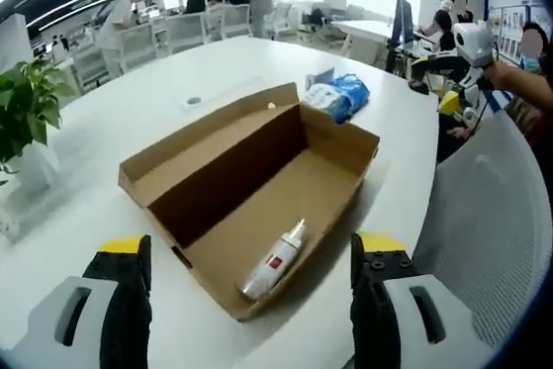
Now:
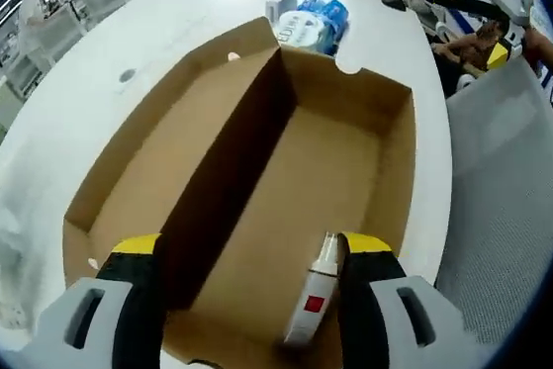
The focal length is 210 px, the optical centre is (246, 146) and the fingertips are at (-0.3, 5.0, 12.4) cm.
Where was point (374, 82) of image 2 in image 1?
[354, 132]
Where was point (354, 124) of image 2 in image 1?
[339, 164]
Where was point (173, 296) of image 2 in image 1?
[175, 236]
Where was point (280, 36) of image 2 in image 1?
[306, 98]
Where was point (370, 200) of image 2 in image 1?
[337, 212]
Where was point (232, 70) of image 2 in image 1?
[267, 113]
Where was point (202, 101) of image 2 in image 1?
[243, 125]
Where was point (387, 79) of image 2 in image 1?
[363, 130]
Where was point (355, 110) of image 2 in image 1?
[342, 154]
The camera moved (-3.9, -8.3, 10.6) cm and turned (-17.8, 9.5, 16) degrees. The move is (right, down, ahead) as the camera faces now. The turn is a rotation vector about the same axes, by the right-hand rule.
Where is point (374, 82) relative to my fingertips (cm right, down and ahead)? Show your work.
Match in image 1: (354, 132)
Lens distortion: too large to triangulate
Depth ≈ 18.0 cm
Right of the camera ≈ 13.2 cm
Down from the camera ≈ -6.6 cm
From the fingertips = (right, down, depth) − fingertips = (13.2, -6.6, 18.0) − (-0.3, 5.0, 12.4) = (13.5, -11.6, 5.6) cm
Is that point where the fingertips would close? no
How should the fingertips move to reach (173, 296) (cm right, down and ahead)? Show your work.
Match in image 1: (175, 236)
Lens distortion: too large to triangulate
Depth ≈ 15.7 cm
Right of the camera ≈ -7.1 cm
Down from the camera ≈ 14.6 cm
From the fingertips = (right, down, depth) − fingertips = (-7.1, 14.6, 15.7) − (-0.3, 5.0, 12.4) = (-6.8, 9.6, 3.3) cm
Is that point where the fingertips would close? no
